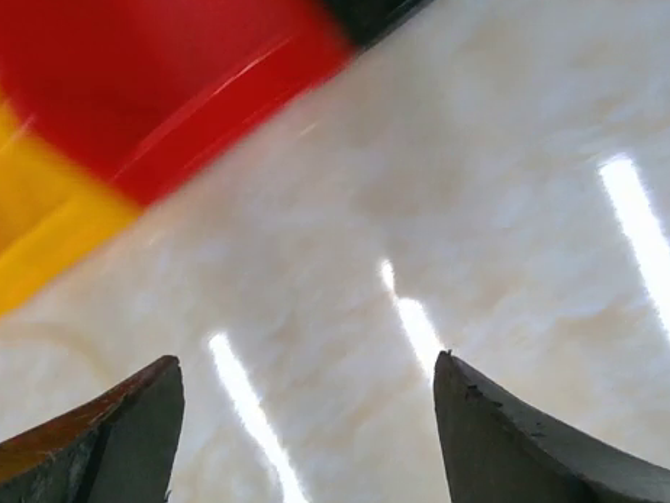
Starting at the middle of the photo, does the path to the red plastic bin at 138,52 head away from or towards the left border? towards
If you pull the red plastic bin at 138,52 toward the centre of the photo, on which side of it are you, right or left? right
